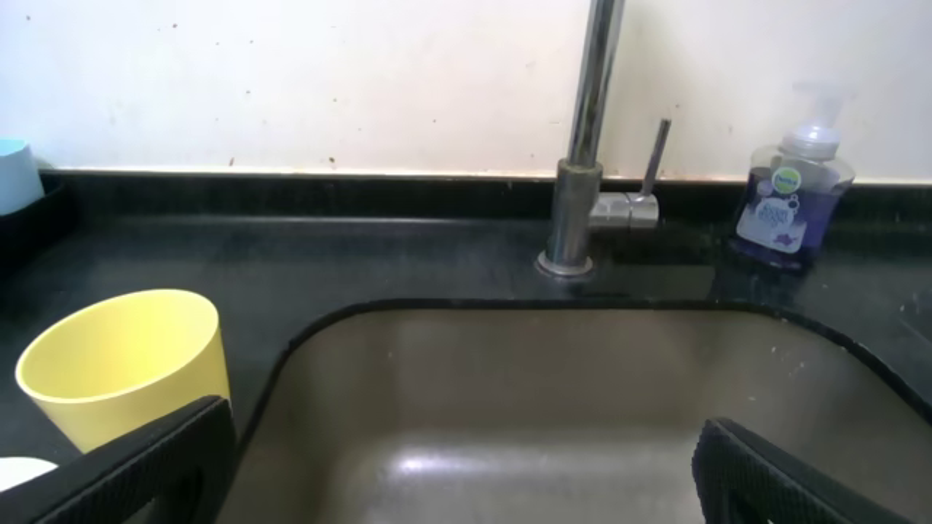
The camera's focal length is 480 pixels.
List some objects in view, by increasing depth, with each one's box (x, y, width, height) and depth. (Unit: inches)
1. yellow cup: [16, 290, 214, 163]; 9.2 in
2. metal faucet: [537, 0, 133, 277]; 15.7 in
3. metal sink: [218, 310, 714, 214]; 17.3 in

